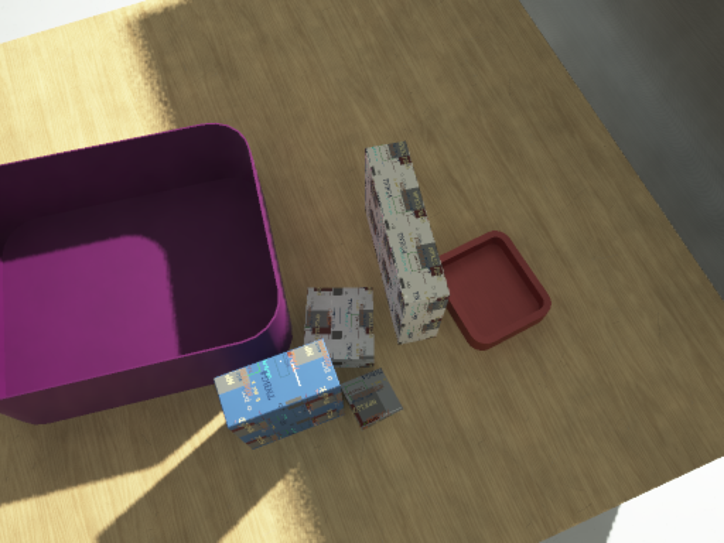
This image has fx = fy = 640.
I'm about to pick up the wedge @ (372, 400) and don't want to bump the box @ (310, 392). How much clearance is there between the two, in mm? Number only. 5
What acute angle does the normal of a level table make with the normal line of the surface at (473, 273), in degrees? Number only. 0
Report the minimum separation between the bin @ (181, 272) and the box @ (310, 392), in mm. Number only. 30
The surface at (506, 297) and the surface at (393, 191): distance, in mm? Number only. 198
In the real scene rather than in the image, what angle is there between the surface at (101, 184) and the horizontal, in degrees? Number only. 90
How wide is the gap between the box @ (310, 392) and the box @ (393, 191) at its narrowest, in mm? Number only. 85
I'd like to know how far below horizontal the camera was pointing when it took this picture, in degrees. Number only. 67
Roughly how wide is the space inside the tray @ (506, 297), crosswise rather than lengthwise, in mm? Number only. 87
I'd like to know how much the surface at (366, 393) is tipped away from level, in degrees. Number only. 22
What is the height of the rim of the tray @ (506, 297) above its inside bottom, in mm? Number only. 19
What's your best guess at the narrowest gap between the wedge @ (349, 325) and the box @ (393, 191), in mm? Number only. 13
